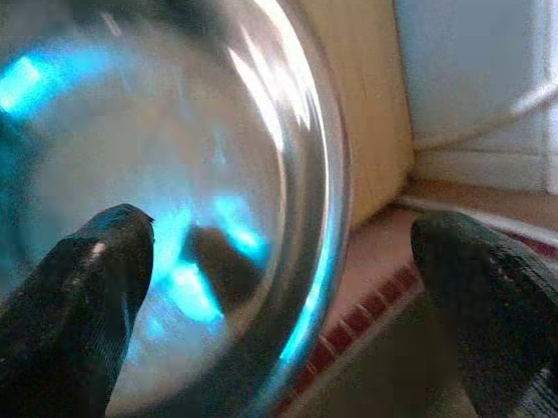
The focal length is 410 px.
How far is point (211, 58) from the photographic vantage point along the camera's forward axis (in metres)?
0.127

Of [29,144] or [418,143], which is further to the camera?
[418,143]

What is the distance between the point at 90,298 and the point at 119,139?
8.9cm

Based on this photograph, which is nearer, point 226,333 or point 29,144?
point 226,333

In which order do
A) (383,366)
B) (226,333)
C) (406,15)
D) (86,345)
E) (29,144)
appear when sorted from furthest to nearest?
(406,15) > (383,366) > (29,144) > (226,333) > (86,345)

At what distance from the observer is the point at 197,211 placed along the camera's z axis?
0.128 m

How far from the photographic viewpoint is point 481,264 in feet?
0.239

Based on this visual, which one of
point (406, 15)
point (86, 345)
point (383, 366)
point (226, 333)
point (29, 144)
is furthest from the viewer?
point (406, 15)

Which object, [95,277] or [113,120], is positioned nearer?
[95,277]

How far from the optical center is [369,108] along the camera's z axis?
1.122 ft

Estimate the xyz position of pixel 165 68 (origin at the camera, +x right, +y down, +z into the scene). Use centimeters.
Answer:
(-3.9, -4.8, 13.4)

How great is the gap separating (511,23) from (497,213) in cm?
15.4

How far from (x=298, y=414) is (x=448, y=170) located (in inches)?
11.38

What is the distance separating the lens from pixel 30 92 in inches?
5.29

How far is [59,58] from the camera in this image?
0.130 metres

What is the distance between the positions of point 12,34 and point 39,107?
28 millimetres

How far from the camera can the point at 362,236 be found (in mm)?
371

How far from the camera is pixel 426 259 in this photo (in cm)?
9.4

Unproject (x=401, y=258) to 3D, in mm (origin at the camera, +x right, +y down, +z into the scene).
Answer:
(98, 40, 327)

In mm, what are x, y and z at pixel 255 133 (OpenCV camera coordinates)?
(-7, -23, 122)

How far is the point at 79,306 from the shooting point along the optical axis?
6.1 cm

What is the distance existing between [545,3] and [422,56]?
0.340ft

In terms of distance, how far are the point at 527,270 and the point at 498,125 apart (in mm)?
340
